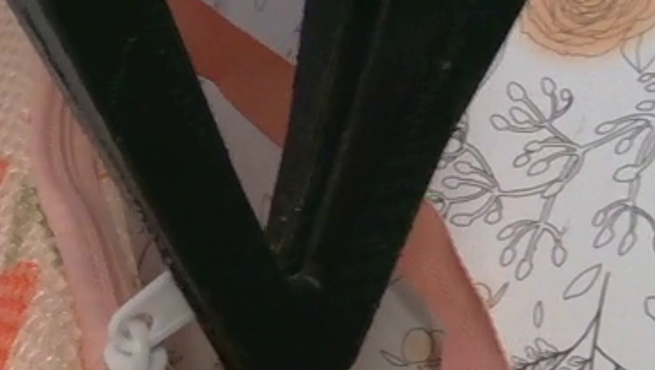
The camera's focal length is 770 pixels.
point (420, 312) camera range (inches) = 8.1
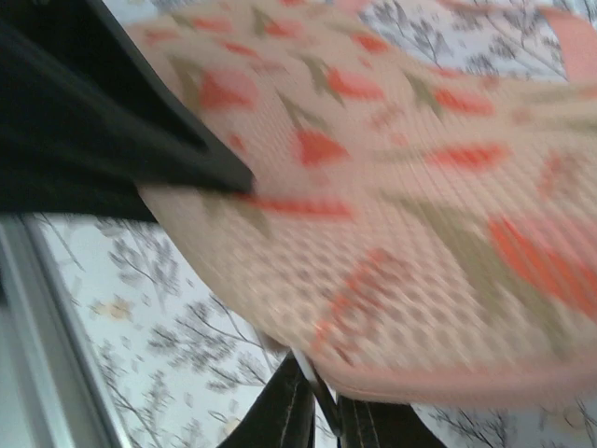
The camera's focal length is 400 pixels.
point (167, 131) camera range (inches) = 4.1
